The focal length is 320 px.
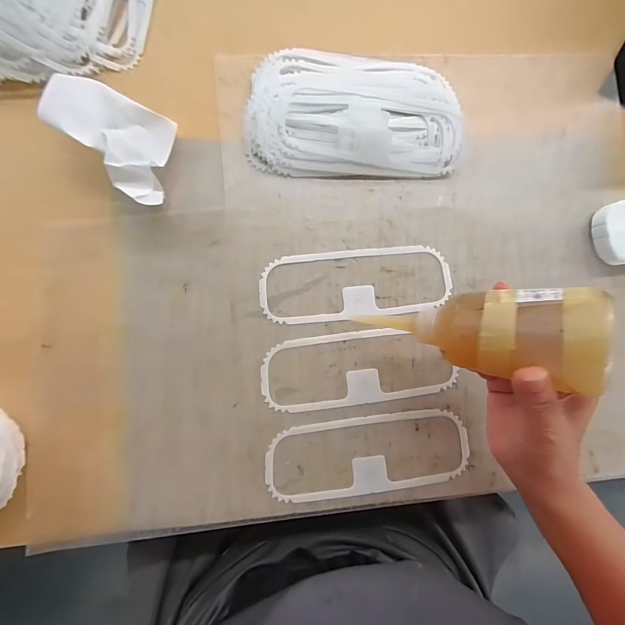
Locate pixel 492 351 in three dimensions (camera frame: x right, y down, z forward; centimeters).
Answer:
(11.7, 2.6, 21.0)

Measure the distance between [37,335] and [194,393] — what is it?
0.482ft

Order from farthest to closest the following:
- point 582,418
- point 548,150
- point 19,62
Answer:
1. point 548,150
2. point 19,62
3. point 582,418

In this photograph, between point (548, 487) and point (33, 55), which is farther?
point (33, 55)

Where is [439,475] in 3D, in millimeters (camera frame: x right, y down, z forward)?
(122, 156, 309)

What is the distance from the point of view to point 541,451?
0.218 meters

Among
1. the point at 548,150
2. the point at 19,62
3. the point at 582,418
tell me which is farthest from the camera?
the point at 548,150

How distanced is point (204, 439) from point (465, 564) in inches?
13.55

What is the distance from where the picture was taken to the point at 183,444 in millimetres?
296

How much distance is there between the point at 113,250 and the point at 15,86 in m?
0.183

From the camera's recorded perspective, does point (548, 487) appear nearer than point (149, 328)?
Yes

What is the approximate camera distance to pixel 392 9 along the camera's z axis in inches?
15.34

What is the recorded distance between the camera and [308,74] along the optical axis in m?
0.319

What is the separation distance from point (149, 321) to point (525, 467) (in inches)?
13.25

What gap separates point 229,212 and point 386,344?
20.6 cm

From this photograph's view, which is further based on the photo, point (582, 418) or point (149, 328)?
point (149, 328)

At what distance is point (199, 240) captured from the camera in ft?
1.041

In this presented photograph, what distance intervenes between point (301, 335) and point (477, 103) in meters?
0.316

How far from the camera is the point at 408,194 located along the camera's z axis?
338 mm

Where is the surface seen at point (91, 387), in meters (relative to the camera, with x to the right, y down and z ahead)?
(-0.201, 0.068, 0.292)

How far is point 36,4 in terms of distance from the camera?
290 millimetres

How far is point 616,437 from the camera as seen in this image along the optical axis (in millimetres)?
325

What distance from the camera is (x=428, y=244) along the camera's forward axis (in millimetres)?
334
